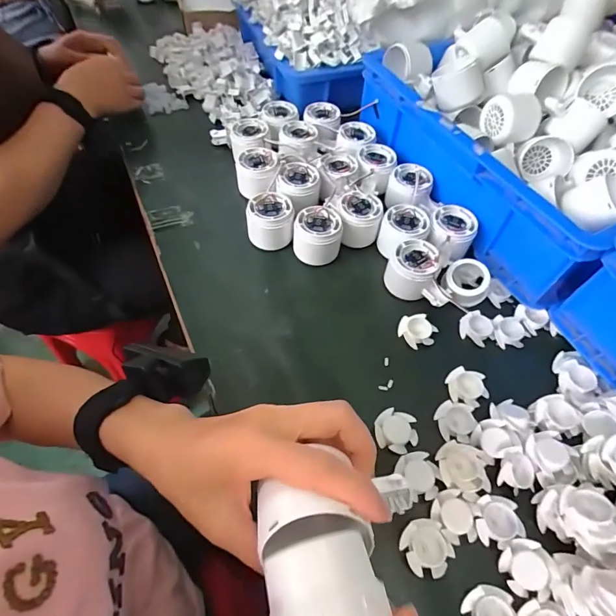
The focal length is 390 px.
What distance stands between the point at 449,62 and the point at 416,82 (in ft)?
0.177

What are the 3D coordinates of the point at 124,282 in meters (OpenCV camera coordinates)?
(-0.323, -0.045, 0.694)

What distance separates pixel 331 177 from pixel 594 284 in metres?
0.324

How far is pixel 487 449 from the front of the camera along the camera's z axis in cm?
36.7

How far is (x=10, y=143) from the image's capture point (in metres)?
0.480

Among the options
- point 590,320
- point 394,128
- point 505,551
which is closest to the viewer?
point 505,551

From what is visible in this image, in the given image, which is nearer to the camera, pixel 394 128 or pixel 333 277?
pixel 333 277

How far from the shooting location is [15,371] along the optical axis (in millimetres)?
320

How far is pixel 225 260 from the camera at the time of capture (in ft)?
1.718

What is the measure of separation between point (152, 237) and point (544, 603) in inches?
21.04

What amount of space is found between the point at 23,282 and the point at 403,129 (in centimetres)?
64.1

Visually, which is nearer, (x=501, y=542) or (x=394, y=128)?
(x=501, y=542)

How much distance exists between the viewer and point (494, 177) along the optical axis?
45.0cm

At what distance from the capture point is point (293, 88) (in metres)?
0.648

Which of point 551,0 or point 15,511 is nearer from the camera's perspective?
point 15,511

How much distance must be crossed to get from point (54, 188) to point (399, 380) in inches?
22.59

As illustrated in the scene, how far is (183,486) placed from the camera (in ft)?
0.732

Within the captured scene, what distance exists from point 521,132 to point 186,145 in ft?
1.573

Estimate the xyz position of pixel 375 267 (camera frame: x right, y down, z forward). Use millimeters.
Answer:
(85, -51, 494)

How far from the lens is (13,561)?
0.604 ft

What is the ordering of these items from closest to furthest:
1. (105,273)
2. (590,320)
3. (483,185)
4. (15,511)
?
(15,511)
(590,320)
(483,185)
(105,273)

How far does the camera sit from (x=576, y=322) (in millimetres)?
423

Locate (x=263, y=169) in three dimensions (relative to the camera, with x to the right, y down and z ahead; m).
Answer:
(-0.059, -0.185, 0.526)
